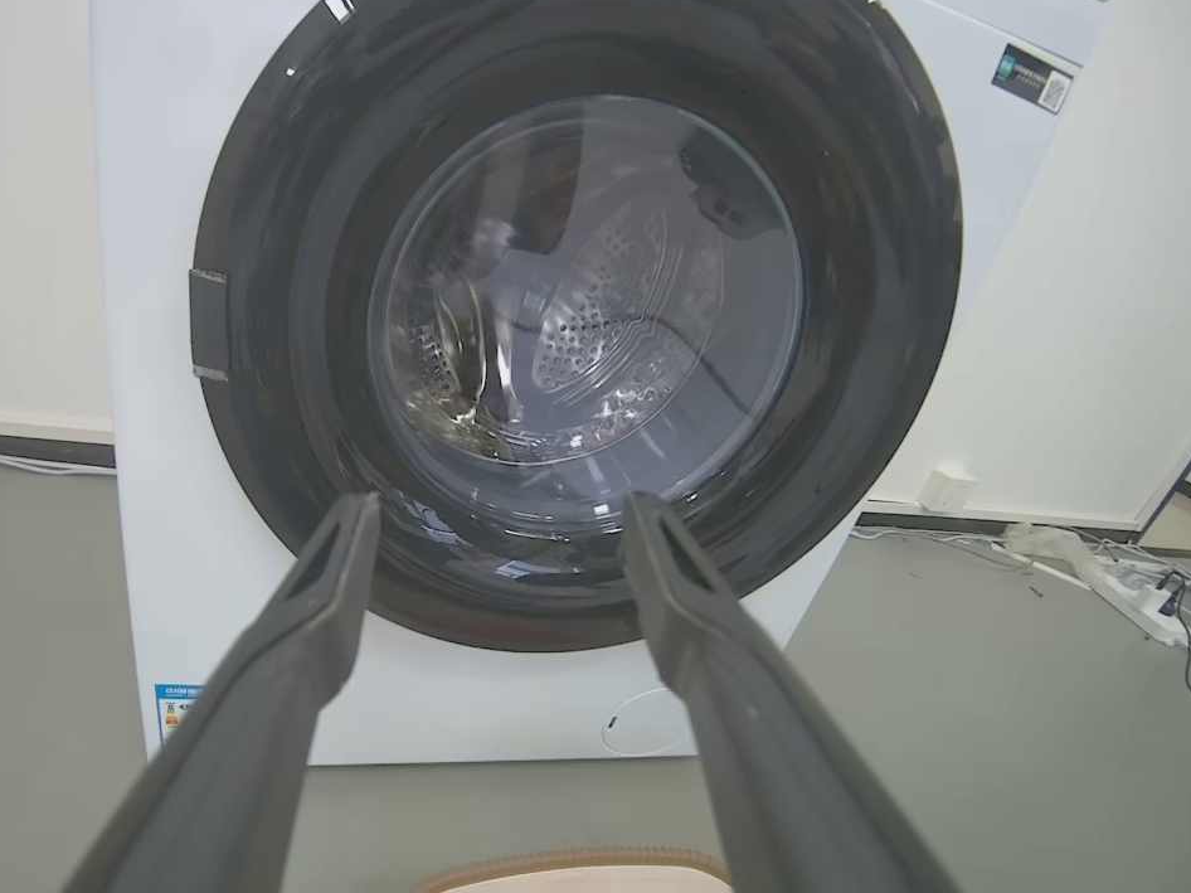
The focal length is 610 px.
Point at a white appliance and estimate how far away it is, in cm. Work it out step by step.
Pixel: (797, 217)
Edges: (112, 374), (932, 374)
Span in pixels = 932 - 112 = 820 px
Physical span: about 53.5 cm
Distance = focal length * physical span / span in pixels = 610 * 53.5 / 820 = 39.8 cm
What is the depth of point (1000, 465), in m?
1.083
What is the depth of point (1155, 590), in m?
1.033
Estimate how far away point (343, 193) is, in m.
0.335
